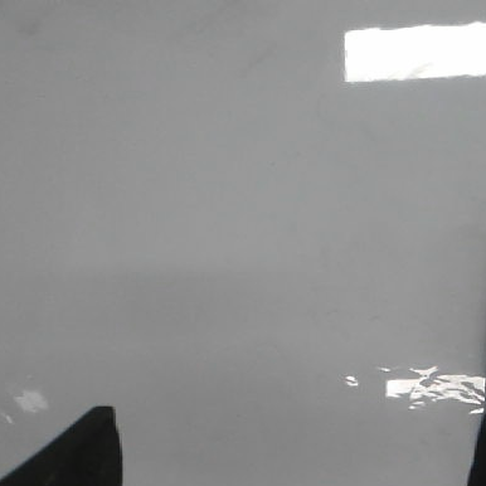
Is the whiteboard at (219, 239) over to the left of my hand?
Yes
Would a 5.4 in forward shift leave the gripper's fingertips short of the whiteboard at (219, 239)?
Yes
